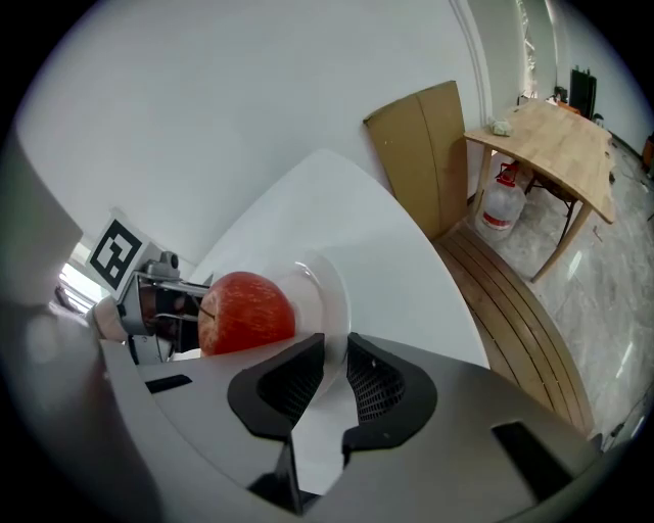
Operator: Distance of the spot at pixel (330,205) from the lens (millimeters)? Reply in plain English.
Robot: From the viewpoint of this photo, the spot at pixel (330,205) is 208 millimeters away.
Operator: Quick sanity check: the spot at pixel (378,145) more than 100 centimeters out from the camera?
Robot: Nope
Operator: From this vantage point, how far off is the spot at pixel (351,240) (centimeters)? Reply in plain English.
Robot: Along the camera's viewing axis, the spot at pixel (351,240) is 15.7 centimeters out.
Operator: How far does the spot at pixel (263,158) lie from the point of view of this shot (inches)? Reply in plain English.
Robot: The range from the camera to the spot at pixel (263,158) is 18.8 inches.
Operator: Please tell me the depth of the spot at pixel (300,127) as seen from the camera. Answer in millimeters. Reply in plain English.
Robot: The depth of the spot at pixel (300,127) is 442 millimeters.
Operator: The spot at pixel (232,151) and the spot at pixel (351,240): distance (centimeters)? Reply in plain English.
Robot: The actual distance between the spot at pixel (232,151) and the spot at pixel (351,240) is close to 58.2 centimeters.
